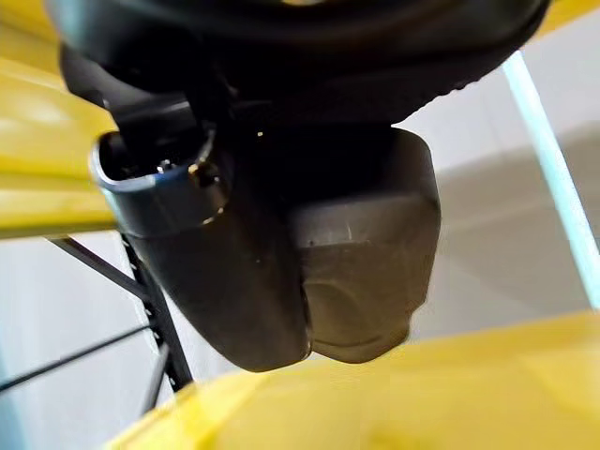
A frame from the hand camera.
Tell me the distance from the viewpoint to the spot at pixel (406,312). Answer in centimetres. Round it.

Approximately 9 cm.

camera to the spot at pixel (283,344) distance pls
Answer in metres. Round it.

The depth is 0.09 m.

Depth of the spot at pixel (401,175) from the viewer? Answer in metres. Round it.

Depth: 0.07 m.

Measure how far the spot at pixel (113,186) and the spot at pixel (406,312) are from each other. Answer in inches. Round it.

About 3 in apart.

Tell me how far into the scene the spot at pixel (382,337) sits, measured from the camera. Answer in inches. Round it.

It's roughly 4 in from the lens.

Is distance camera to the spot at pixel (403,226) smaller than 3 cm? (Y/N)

N

